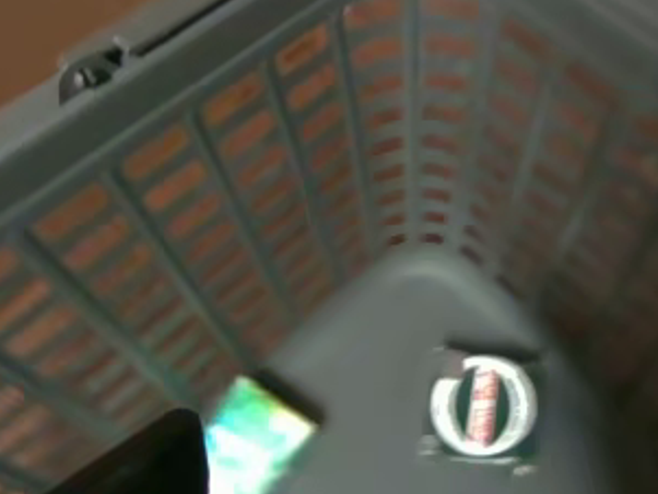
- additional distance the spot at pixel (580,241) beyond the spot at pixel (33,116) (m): 0.102
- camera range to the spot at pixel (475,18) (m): 0.290
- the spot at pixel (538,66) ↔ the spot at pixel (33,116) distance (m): 0.189
